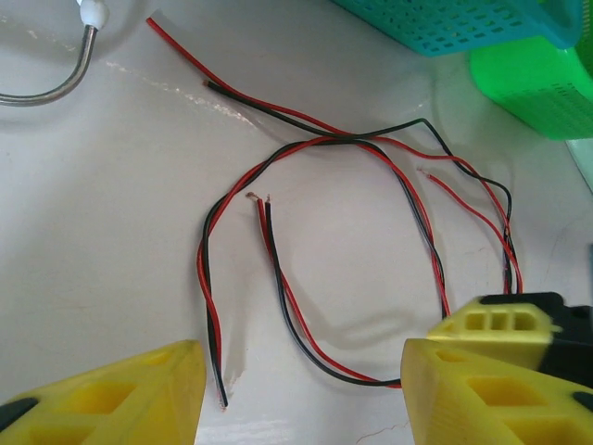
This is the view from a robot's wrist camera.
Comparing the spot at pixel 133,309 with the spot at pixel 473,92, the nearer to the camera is the spot at pixel 133,309.
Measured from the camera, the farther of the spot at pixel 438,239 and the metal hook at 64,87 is the spot at pixel 438,239.
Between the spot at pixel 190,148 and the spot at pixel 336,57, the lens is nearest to the spot at pixel 190,148.
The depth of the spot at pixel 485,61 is 34.5 cm.
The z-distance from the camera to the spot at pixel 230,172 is 21.5 cm.
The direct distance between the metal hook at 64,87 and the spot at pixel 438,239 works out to 28.6 cm.
